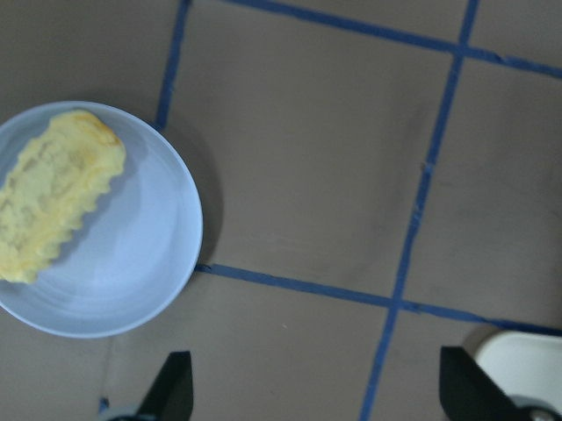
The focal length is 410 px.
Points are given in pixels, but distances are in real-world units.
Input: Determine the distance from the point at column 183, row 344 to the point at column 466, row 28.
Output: 15.2 in
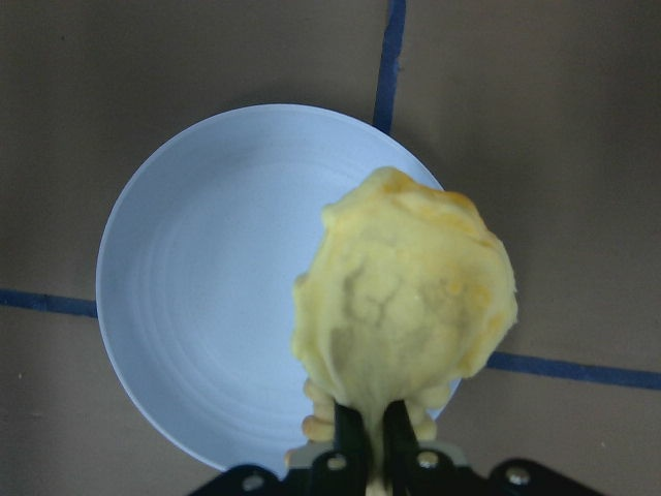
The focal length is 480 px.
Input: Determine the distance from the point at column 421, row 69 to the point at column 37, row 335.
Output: 10.7 in
